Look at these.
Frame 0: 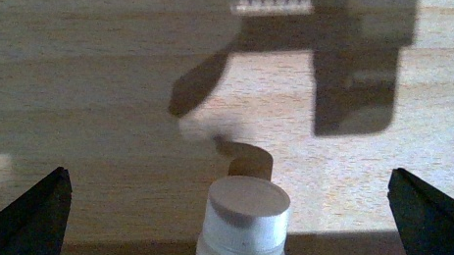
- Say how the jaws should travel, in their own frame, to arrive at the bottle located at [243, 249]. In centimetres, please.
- Go 0.6cm to the right, 2.8cm down and 0.2cm forward.
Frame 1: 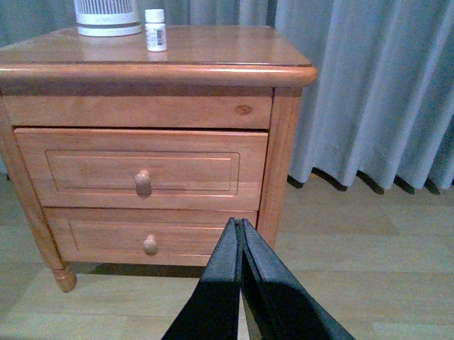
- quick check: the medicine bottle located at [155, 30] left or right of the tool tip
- Looks like left.
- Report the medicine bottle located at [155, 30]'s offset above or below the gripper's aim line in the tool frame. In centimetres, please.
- About 1.7cm up.
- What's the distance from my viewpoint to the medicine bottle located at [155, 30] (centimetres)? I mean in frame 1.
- It's about 43.9cm away.
